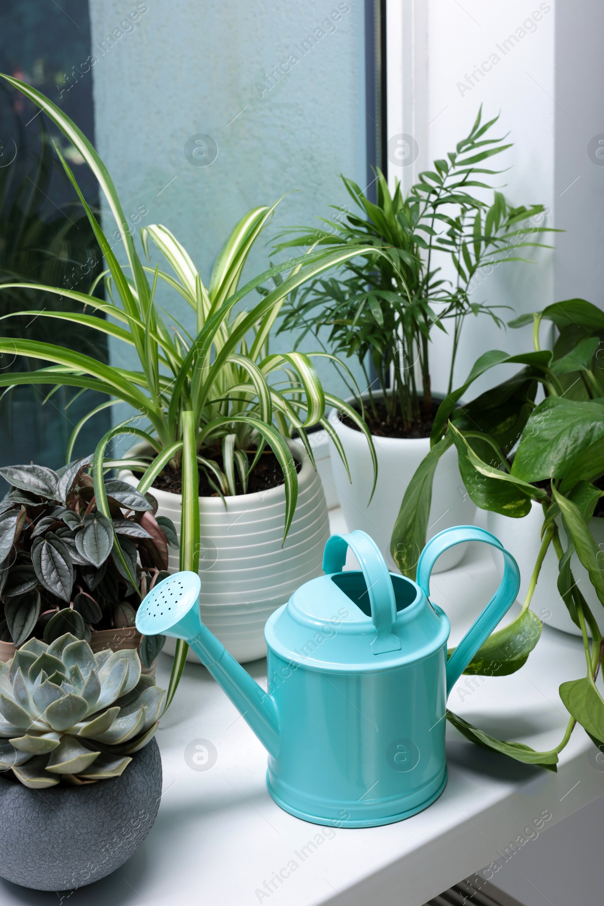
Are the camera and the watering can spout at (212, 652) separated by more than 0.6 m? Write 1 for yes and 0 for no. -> 1
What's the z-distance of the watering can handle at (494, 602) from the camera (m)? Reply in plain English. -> Measured from the camera, the watering can handle at (494, 602) is 0.858 m away.
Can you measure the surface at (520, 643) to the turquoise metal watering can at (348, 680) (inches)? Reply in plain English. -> Taking depth into account, the surface at (520, 643) and the turquoise metal watering can at (348, 680) are 6.6 in apart.
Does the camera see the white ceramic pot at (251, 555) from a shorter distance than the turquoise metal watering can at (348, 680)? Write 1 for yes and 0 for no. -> 0
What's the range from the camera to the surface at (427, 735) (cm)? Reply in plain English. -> The surface at (427, 735) lies at roughly 82.7 cm from the camera.
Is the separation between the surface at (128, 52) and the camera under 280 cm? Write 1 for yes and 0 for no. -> 1
